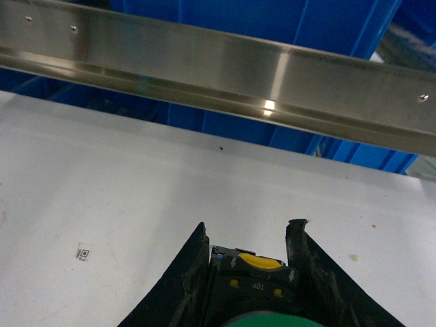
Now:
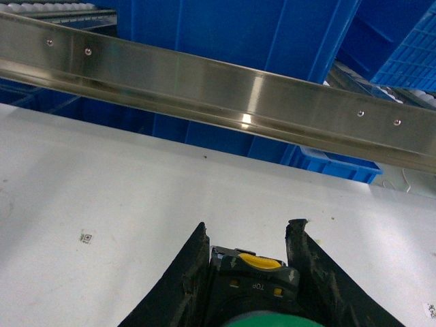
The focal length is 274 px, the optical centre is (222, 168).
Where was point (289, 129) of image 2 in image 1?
[324, 117]
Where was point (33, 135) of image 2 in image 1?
[30, 127]
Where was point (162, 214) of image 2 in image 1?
[169, 222]
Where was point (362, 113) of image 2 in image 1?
[424, 97]
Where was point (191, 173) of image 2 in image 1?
[205, 169]
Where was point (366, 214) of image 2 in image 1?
[416, 219]
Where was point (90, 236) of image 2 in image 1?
[87, 252]
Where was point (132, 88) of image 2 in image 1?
[130, 71]
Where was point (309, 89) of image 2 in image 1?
[353, 67]
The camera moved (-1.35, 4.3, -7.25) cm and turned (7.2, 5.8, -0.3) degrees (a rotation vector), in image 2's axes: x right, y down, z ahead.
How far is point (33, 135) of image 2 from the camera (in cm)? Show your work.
Match in image 1: (30, 127)
Lens distortion: small
Corrected for the turn = (30, 127) rotated by (-7.2, -5.8, 0.3) degrees = (-12, 159)
Shift in x = -12 - 33 = -45 px
Pixels from centre = -12 - 222 = -234 px
Depth = (focal length * move right - pixels from centre * move ahead) / shift = (274 * (-1.35) - (-234) * (-7.25)) / (-45) = (-369.9 - 1696.5) / (-45) = -2066.4 / (-45) = 45.9 cm
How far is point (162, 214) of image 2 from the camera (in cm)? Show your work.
Match in image 1: (169, 222)
Lens distortion: small
Corrected for the turn = (169, 222) rotated by (-7.2, -5.8, 0.3) degrees = (137, 260)
Shift in y = 260 - 214 = 46 px
Pixels from centre = 260 - 168 = 92 px
Depth = (focal length * move down - pixels from centre * move ahead) / shift = (274 * 4.3 - 92 * (-7.25)) / 46 = (1178.2 - (-667)) / 46 = 1845.2 / 46 = 40.1 cm
